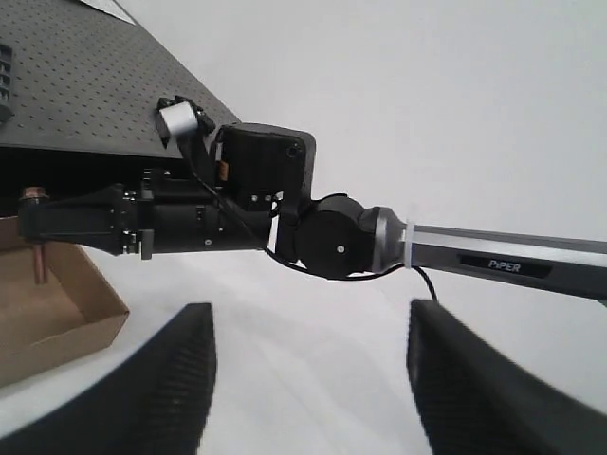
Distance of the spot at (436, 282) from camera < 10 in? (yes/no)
no
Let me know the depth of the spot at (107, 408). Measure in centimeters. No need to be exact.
Its depth is about 7 cm.
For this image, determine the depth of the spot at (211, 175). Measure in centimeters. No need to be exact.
Looks like 36 cm.
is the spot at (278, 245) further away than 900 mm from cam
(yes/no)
no
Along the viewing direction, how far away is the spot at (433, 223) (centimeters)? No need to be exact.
About 82 cm from the camera.
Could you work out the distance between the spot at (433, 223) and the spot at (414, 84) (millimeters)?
approx 245 mm
